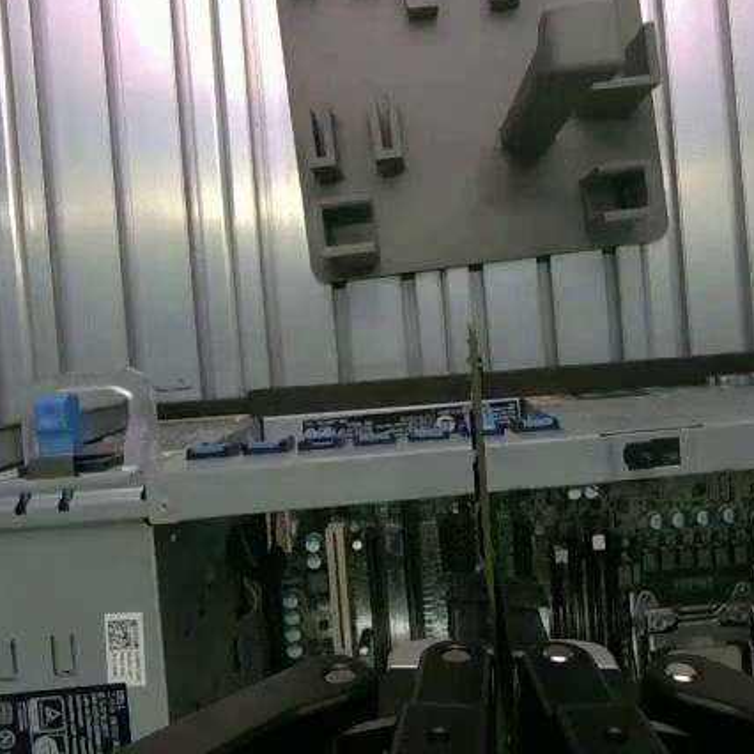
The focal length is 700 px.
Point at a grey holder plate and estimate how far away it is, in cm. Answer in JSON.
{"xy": [409, 55], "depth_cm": 39.8}
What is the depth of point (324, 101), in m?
0.40
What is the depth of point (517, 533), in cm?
38.5
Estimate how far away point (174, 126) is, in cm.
40.0
